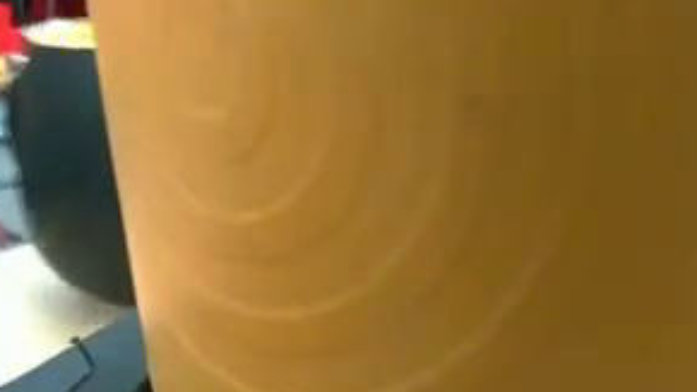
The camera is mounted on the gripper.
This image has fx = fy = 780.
(1) Could you estimate how far point x=436, y=200 is from the camera? Use centimetres. Format: JSON
Solution: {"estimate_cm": 5}
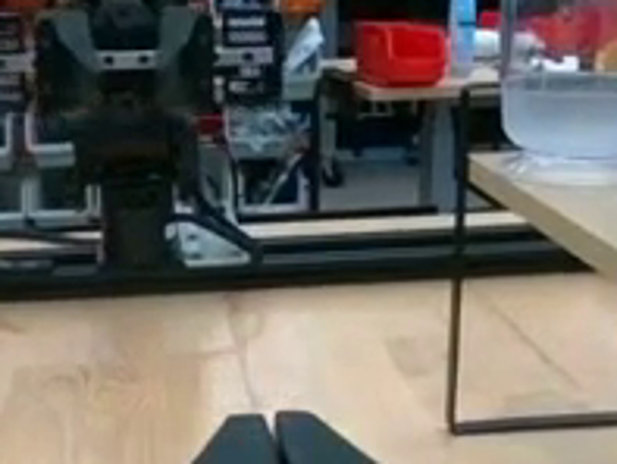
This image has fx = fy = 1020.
(2) Could you estimate how far point x=189, y=54 is from the camera? Use centimetres. Format: JSON
Solution: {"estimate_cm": 57}
